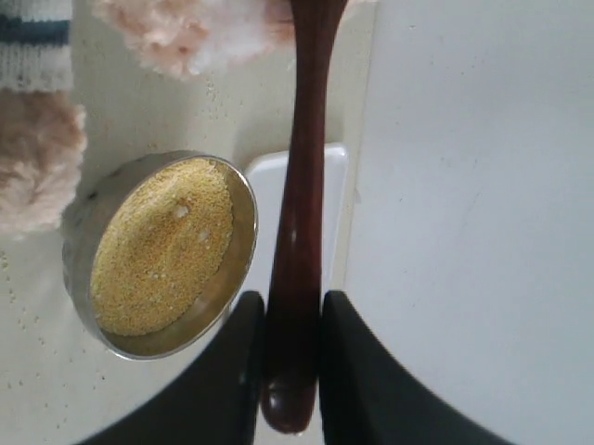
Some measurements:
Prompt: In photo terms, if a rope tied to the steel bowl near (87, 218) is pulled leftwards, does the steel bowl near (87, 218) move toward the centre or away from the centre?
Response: Away from the centre

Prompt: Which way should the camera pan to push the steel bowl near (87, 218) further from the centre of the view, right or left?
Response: Right

